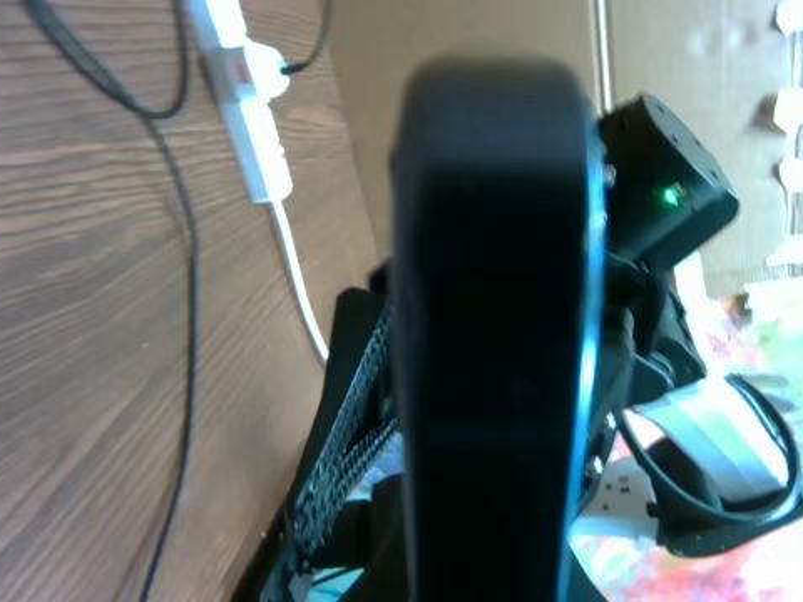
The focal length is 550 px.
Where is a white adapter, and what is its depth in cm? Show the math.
Position in the image: (243, 64)
Opposite edges: (220, 105), (289, 85)
Apparent size = sqrt((289 - 220)^2 + (105 - 85)^2) = 72 px
Physical size: about 7.0 cm
Distance = focal length * physical size / apparent size = 550 * 7.0 / 72 = 53.5 cm
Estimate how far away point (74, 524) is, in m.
0.317
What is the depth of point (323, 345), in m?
0.700
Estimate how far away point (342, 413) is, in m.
0.172
